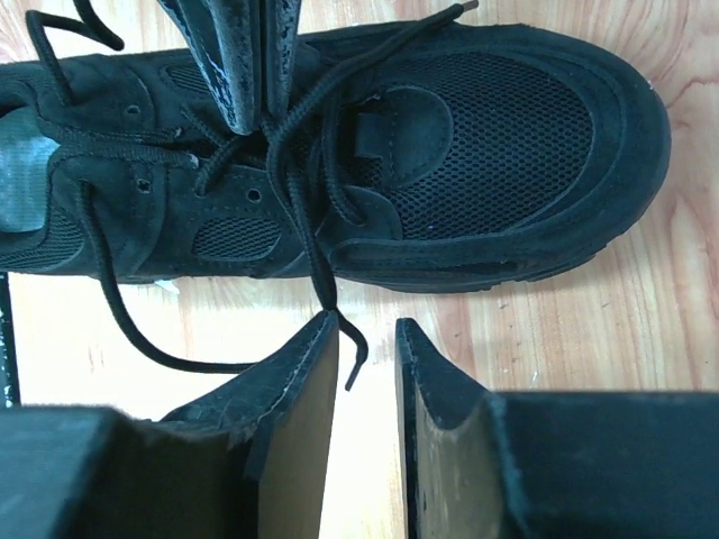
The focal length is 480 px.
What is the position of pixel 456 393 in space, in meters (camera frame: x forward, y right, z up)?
(0.083, 0.017, -0.022)

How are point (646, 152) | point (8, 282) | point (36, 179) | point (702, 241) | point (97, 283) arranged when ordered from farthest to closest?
point (8, 282) → point (97, 283) → point (36, 179) → point (702, 241) → point (646, 152)

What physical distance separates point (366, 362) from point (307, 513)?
0.124 meters

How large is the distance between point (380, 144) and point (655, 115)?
3.06 inches

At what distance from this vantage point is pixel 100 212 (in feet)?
0.460

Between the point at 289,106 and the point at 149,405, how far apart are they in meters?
0.197

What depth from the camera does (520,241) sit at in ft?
0.459

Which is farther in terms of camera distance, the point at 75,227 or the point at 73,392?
the point at 73,392

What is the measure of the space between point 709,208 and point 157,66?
0.654ft

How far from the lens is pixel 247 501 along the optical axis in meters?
0.059

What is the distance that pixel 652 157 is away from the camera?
0.129m

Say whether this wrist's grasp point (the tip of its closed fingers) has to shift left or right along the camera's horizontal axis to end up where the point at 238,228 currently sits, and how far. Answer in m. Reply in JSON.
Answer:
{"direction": "left", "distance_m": 0.038}

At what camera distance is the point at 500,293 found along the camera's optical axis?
7.81 inches

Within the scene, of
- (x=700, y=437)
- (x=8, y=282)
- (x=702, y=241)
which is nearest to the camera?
(x=700, y=437)

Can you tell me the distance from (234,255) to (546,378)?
0.430 feet

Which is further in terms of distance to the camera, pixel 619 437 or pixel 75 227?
pixel 75 227

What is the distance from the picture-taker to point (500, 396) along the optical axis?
0.035 metres

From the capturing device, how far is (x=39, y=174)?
21.5 cm

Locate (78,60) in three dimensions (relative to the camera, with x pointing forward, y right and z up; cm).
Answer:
(15.8, -9.0, 6.7)

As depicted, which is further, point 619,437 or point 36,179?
point 36,179

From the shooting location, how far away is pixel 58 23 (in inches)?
5.91

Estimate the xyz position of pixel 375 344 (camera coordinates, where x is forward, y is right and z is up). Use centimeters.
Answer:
(21.8, 0.8, -3.4)

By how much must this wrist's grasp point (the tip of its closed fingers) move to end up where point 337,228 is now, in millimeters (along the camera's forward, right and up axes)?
(-7, -8, 29)

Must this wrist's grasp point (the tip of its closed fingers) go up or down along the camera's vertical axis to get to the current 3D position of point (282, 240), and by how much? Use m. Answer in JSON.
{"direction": "up", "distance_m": 0.026}

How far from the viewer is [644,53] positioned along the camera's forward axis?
177mm

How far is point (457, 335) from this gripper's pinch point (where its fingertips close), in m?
0.069
